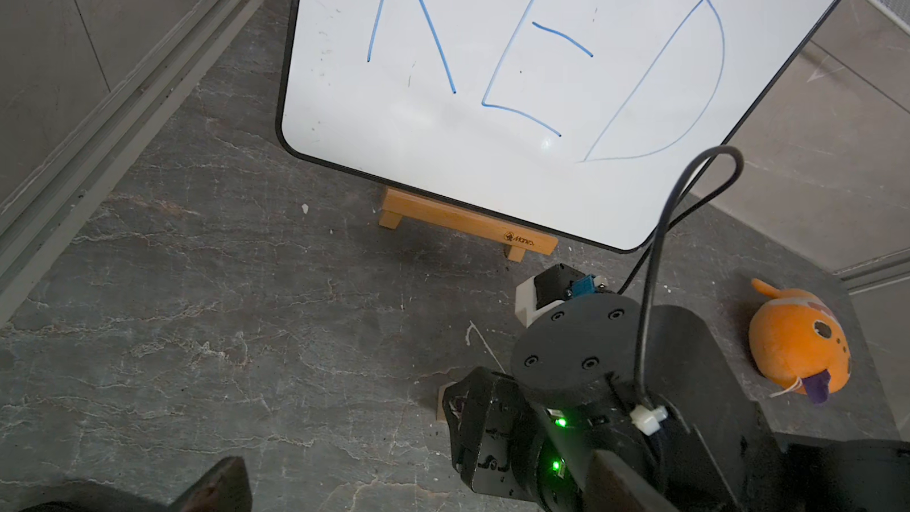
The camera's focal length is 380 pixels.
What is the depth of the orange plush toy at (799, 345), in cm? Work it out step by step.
Actual size ≈ 12.2 cm
Opposite edges: (797, 391), (803, 291)
Size in pixels = √((803 − 797)² + (391 − 291)²) = 100 px
Distance = focal length × actual size / size in pixels = 380 × 12.2 / 100 = 46.4 cm
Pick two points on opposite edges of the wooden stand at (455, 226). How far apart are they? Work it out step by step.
Actual size ≈ 18.5 cm
Opposite edges: (382, 205), (550, 254)
Size in pixels = √((550 − 382)² + (254 − 205)²) = 175 px
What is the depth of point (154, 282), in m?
0.308
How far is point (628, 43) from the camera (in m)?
0.311
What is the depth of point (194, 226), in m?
0.336
